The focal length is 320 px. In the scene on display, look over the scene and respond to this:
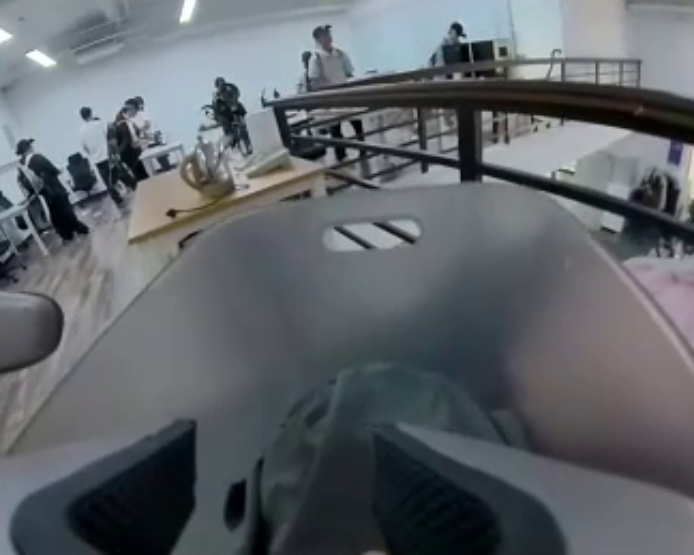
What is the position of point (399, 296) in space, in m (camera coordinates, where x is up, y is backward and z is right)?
(-0.016, -0.276, 0.045)

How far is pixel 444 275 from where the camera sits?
261 mm

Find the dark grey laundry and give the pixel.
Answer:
(380, 427)

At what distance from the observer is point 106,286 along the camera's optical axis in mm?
2302

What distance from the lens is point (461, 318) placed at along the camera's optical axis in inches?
10.74

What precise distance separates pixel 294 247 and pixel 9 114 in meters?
7.429

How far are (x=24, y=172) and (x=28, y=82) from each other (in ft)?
9.873

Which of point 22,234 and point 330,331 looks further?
point 22,234

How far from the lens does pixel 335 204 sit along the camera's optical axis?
24.8 cm

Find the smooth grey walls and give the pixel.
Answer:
[410,290]

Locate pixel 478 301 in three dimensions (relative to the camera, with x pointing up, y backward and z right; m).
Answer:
(-0.020, -0.263, 0.108)

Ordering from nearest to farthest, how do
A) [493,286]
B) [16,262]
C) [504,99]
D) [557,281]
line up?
1. [557,281]
2. [493,286]
3. [504,99]
4. [16,262]

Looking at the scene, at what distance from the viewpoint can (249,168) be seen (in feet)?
4.257

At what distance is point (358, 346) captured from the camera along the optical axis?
0.290 m

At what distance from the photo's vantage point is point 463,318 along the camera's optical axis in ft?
0.893

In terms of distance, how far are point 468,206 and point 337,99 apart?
47.54 inches

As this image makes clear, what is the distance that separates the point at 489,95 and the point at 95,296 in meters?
2.897

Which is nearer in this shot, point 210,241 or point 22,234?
point 210,241

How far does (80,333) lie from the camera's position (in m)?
1.810
